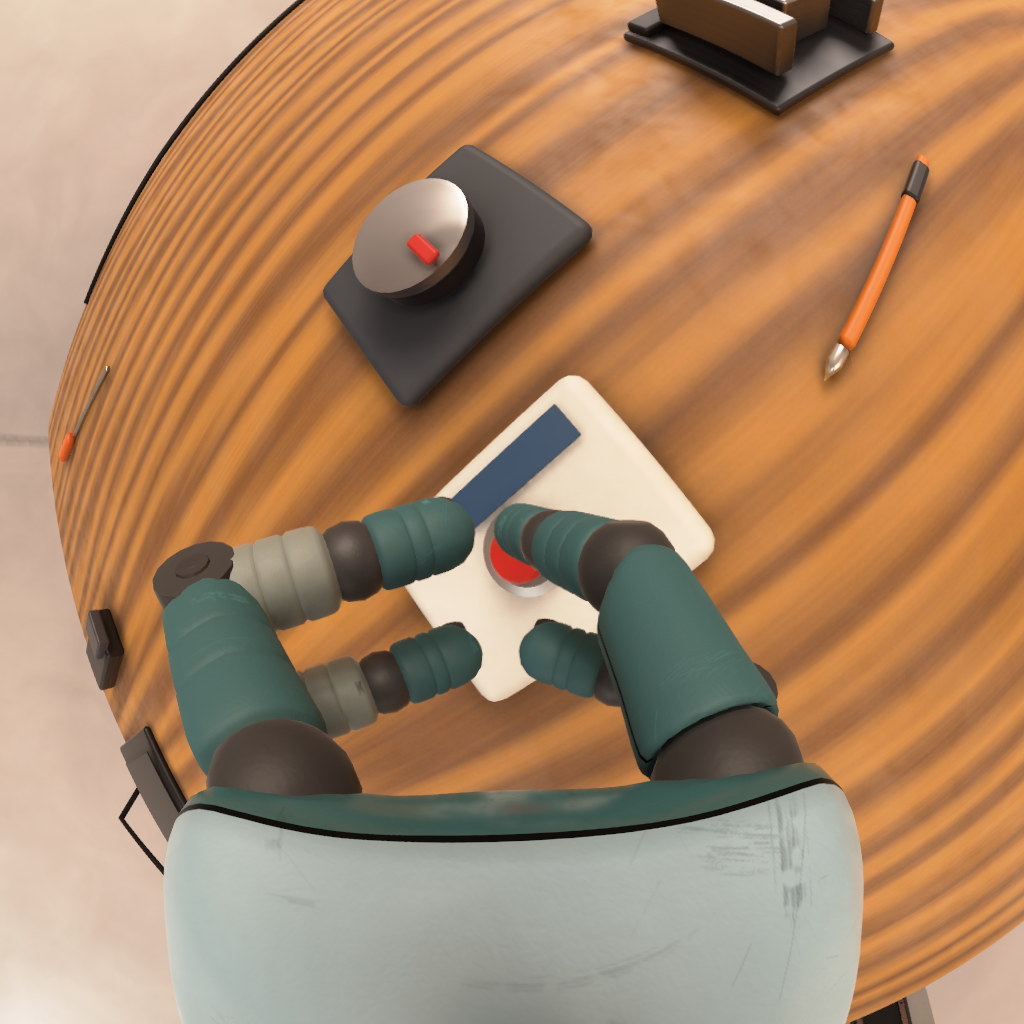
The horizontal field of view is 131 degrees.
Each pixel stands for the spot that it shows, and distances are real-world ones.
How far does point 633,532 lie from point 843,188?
0.227 metres

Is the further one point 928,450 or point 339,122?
point 339,122

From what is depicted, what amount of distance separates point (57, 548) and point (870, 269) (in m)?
2.645

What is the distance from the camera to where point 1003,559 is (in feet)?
0.385

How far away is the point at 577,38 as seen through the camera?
178 mm

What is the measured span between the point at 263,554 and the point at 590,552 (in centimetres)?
5.9

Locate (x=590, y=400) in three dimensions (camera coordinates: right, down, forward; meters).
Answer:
(0.029, -0.042, 0.163)

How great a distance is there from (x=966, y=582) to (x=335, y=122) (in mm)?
520

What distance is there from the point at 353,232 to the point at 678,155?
203mm

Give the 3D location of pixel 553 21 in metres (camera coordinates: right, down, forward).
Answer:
(0.030, -0.358, 0.183)

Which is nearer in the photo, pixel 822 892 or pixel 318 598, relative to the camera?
pixel 822 892

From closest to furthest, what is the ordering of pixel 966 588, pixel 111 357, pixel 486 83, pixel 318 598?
pixel 318 598
pixel 966 588
pixel 486 83
pixel 111 357

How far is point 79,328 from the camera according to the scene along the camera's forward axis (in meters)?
0.514

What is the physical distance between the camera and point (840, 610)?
6.03 inches

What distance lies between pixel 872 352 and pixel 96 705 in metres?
2.294

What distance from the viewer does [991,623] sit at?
0.392ft

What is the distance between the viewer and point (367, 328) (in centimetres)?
21.8

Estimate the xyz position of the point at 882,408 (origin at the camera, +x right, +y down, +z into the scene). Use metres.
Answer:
(0.160, -0.045, 0.143)

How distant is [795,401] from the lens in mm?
159

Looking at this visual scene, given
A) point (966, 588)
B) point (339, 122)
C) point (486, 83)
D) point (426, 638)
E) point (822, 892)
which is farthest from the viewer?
point (339, 122)

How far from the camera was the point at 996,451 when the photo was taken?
118 millimetres

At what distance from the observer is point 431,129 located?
0.219 metres

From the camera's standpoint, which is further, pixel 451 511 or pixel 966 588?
pixel 966 588
